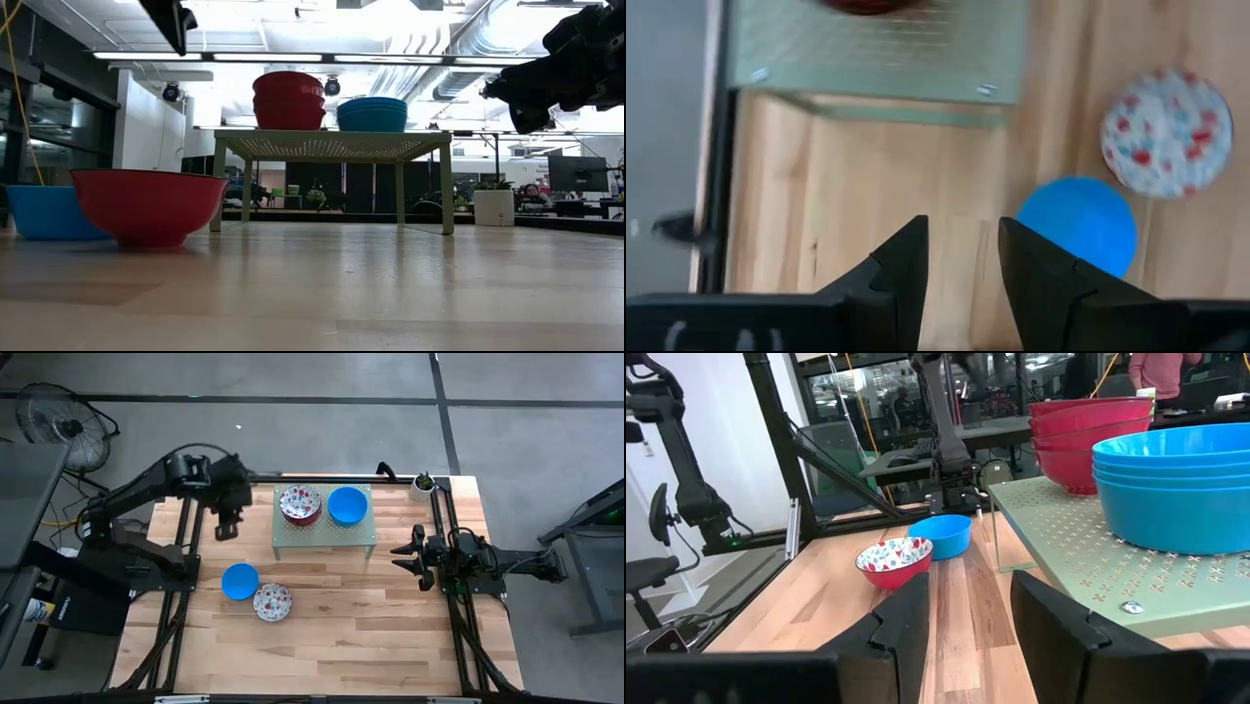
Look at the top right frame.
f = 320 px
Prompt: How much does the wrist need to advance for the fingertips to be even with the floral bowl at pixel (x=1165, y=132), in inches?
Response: 8.7 inches

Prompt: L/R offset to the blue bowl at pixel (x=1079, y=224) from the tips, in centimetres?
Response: right 13.9 centimetres

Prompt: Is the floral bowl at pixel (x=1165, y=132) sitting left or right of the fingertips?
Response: right

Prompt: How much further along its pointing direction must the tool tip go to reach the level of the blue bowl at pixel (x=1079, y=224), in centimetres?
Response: 20.4 centimetres

